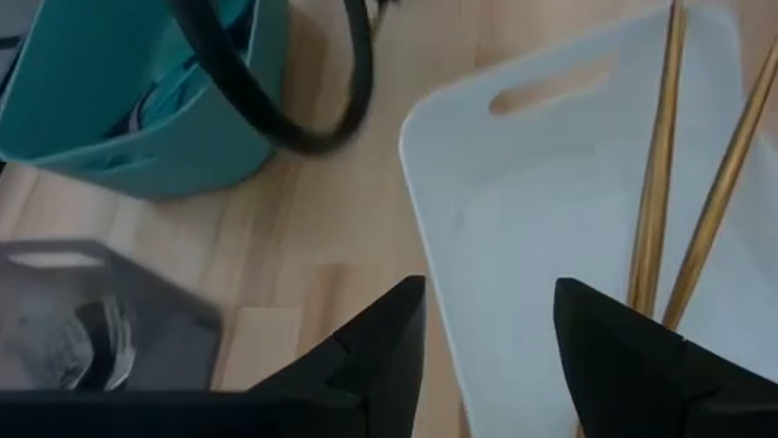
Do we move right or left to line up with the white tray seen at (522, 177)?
right

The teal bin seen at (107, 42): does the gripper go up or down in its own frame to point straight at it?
up

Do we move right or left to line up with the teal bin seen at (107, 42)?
left

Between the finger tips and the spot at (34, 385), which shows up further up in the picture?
the finger tips

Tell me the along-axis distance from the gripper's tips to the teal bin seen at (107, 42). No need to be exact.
27 cm

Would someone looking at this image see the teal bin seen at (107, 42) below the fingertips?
nope

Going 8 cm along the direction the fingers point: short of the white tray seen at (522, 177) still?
yep

